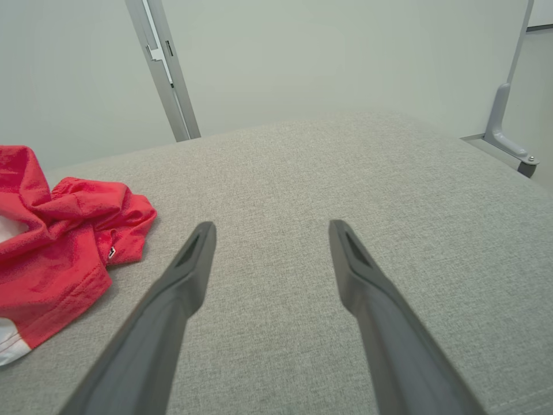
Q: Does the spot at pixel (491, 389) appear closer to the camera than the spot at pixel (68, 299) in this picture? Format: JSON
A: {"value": true}
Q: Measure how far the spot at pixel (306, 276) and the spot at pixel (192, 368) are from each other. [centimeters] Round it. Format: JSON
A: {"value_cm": 10}
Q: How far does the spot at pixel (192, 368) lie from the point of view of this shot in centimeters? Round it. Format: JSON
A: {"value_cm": 18}
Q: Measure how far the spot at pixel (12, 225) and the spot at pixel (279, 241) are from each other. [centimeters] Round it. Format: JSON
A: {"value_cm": 22}
